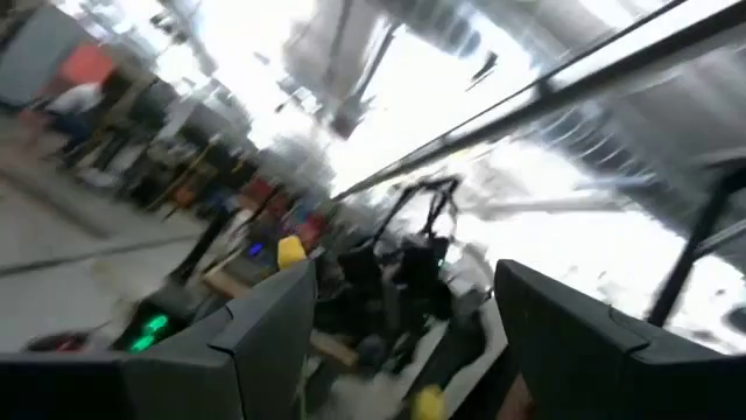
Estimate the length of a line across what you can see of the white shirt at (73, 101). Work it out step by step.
True size ≈ 59.4 cm
Opposite edges: (55, 111), (100, 88)
Size in the image = √((100 - 55)² + (111 - 88)²) = 51 px
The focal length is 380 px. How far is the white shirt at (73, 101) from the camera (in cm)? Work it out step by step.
Distance from the camera = focal length × true size / size in the image = 380 × 59.4 / 51 = 442.6 cm
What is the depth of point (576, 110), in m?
2.50
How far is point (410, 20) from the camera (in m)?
2.44
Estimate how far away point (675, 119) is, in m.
2.46
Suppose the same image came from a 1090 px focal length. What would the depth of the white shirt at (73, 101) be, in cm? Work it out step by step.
Distance from the camera = focal length × true size / size in the image = 1090 × 59.4 / 51 = 1269.5 cm
